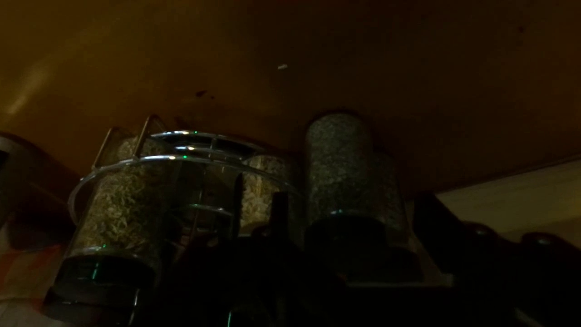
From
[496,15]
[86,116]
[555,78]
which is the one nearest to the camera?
[496,15]

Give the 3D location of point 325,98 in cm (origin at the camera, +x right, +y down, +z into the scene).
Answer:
(2.0, -4.1, 20.6)

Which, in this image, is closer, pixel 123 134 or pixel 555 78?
pixel 555 78

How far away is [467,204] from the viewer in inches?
10.31

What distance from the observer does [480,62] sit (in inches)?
7.29

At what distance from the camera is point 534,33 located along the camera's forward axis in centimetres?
17.2

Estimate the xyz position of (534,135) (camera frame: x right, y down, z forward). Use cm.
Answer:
(16.5, -2.1, 22.8)

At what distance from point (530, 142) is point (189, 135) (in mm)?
235

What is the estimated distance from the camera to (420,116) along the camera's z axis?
217mm

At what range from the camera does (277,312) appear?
0.102 m

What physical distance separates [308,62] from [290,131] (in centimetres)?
5.5

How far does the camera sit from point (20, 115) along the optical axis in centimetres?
22.0

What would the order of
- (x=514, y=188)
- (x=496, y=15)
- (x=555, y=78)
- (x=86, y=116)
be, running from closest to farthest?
(x=496, y=15)
(x=555, y=78)
(x=86, y=116)
(x=514, y=188)

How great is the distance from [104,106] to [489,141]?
0.260m

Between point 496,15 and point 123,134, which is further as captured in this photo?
point 123,134

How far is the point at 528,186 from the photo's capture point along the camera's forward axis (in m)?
0.246

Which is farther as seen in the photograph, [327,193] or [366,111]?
[366,111]

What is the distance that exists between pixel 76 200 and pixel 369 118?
19.7 cm

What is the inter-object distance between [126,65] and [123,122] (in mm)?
49

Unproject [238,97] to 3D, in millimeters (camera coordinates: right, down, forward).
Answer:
(-34, -42, 207)

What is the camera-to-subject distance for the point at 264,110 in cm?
21.3

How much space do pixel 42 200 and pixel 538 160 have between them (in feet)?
1.351

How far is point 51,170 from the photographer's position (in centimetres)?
26.5
